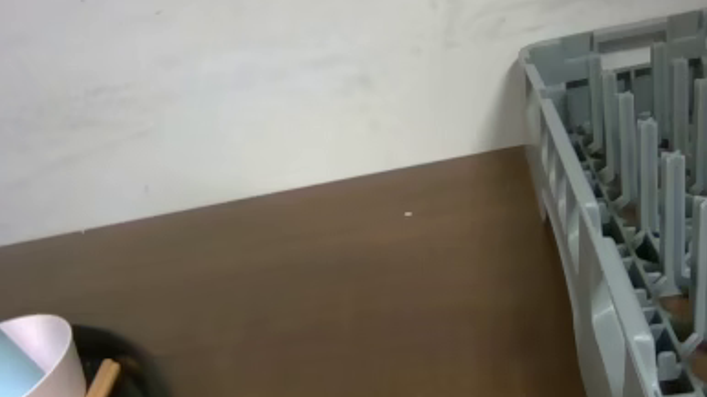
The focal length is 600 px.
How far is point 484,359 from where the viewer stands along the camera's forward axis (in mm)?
342

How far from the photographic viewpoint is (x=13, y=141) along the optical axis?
67.0 cm

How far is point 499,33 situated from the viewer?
554 mm

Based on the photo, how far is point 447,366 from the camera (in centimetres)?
34.6

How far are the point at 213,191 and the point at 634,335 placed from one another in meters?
0.535

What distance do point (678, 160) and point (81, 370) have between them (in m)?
0.387

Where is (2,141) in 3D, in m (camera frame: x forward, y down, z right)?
(0.671, -0.059, -0.370)

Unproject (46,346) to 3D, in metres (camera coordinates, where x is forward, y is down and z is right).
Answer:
(0.403, 0.098, -0.199)

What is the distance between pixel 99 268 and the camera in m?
0.603

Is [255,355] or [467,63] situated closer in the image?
[255,355]

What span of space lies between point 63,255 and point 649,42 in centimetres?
62.7

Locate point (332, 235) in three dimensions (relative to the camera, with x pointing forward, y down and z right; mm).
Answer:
(536, 33, -17)

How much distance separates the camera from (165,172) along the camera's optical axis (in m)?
0.663

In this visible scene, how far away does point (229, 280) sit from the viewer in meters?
0.510

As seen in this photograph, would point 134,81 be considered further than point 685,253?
Yes

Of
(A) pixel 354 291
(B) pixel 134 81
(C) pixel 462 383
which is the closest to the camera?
(C) pixel 462 383

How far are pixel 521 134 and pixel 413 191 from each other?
0.128m

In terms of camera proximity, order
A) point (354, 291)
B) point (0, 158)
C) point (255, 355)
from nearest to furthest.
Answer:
point (255, 355), point (354, 291), point (0, 158)

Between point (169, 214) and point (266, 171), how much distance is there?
125 millimetres

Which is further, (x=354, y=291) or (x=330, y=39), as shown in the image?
(x=330, y=39)

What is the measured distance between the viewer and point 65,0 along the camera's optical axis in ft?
1.961

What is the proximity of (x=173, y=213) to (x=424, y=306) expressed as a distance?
37.5 cm

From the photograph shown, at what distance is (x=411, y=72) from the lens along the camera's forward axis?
58.1 centimetres
